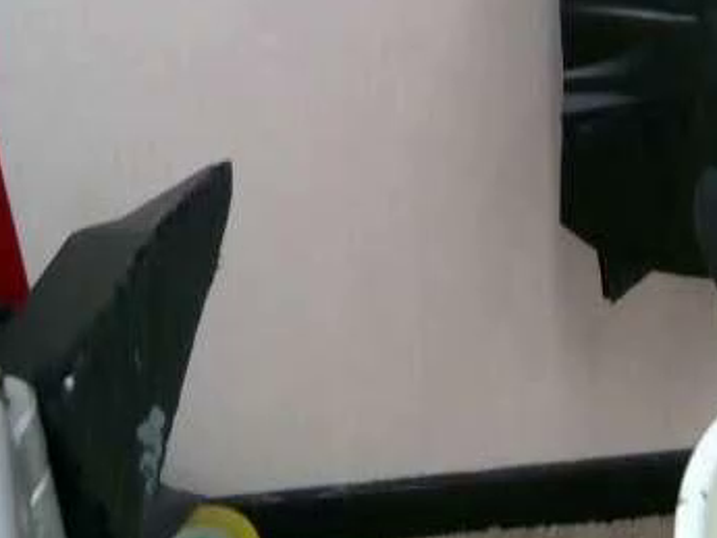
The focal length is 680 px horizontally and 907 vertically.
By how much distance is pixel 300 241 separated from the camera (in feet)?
1.868

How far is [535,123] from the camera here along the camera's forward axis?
52.4 cm

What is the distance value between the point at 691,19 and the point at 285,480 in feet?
1.497

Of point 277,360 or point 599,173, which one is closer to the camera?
point 599,173

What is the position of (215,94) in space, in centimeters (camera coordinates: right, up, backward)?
(-11.2, 10.4, -53.4)

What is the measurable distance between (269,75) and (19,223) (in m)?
0.237

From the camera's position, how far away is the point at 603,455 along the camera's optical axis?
0.622m

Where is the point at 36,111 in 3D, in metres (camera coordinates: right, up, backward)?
(-0.256, 0.095, -0.549)

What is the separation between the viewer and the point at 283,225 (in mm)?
566

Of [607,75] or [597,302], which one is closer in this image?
[607,75]

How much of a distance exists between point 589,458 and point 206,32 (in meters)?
0.441

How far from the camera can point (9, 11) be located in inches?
20.66

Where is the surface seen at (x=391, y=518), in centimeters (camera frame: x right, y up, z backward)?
(3.4, -17.6, -64.8)

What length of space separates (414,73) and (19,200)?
1.109 ft

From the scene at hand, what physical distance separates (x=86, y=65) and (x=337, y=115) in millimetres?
199

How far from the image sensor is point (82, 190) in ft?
1.864

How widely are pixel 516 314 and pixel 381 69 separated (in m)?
0.199

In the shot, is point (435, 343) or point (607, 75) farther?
point (435, 343)

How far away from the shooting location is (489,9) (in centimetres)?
49.8

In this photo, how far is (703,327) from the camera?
57.3 cm

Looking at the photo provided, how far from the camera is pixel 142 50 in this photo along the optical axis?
1.730 feet
